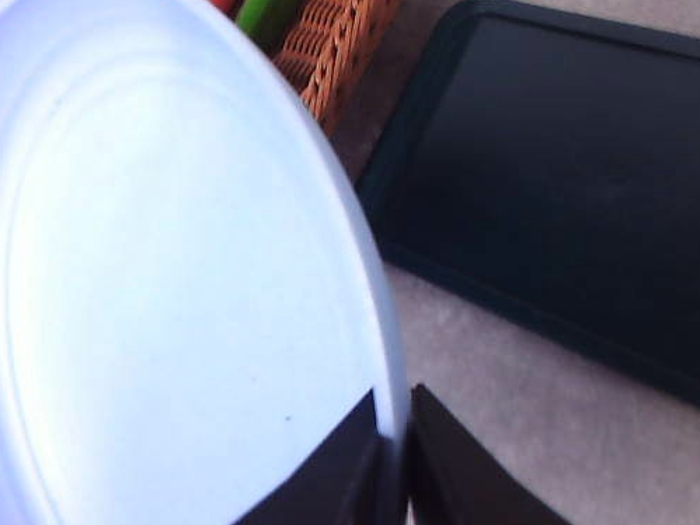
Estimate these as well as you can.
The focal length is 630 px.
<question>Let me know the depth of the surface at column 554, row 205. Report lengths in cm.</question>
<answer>approximately 30.9 centimeters</answer>
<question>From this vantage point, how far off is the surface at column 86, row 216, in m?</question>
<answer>approximately 0.193 meters</answer>
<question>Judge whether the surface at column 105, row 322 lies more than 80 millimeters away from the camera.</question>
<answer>yes</answer>
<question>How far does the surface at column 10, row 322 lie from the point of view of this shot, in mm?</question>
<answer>approximately 219 millimeters</answer>
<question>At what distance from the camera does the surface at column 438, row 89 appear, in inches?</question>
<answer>approximately 14.1 inches</answer>
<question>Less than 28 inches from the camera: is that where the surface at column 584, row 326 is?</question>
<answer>yes</answer>
